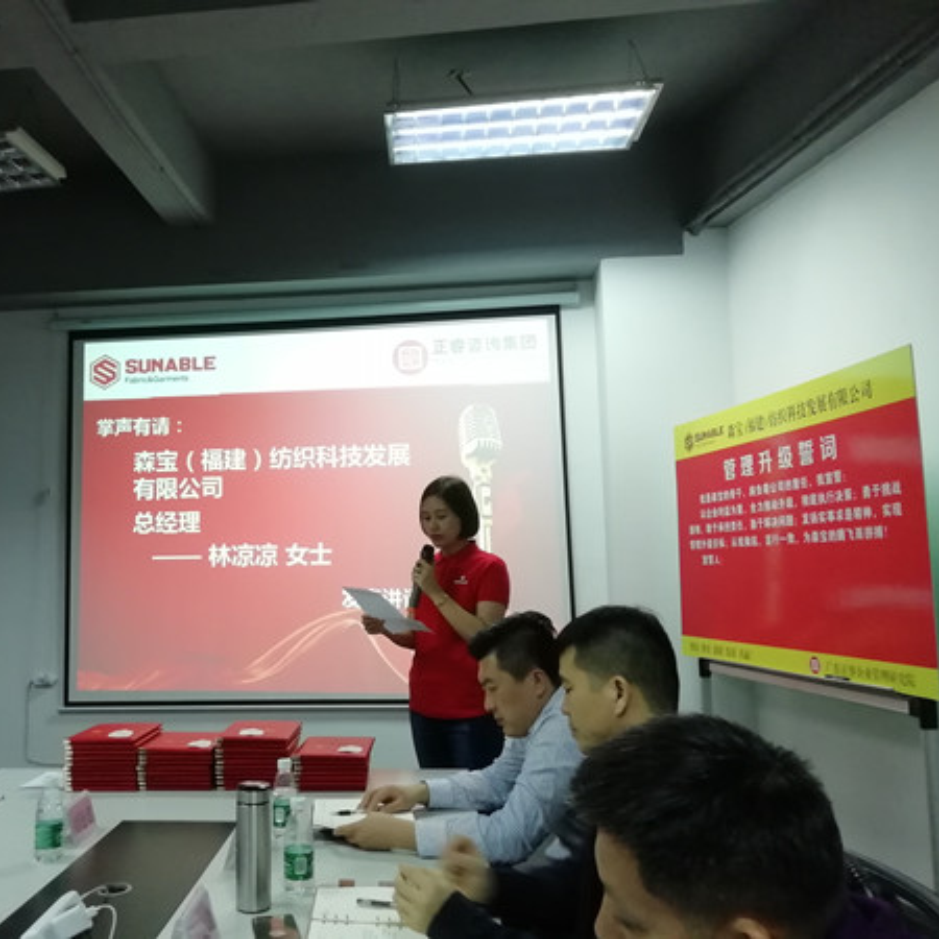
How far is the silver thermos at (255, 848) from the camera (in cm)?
171.6
